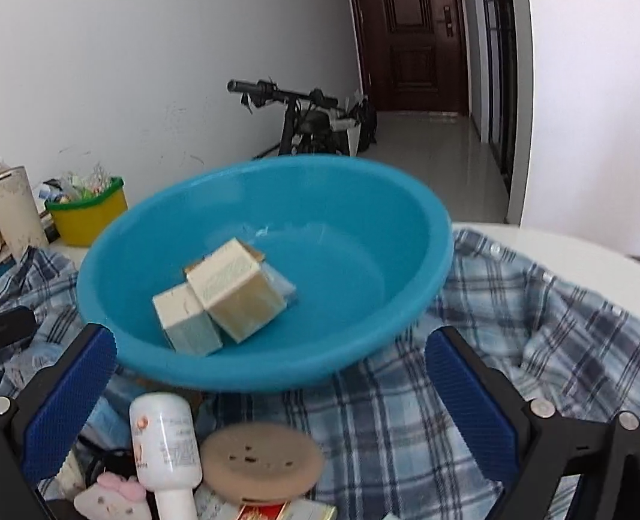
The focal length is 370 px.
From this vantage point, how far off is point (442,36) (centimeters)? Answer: 323.1 cm, roughly.
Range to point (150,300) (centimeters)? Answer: 36.5 cm or so.
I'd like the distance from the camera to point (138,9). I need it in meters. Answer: 0.860 m from the camera.
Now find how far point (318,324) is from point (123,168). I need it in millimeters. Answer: About 902 mm apart.
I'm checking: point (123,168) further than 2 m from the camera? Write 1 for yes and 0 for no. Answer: 0
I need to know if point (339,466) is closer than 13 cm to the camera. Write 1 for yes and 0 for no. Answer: 0
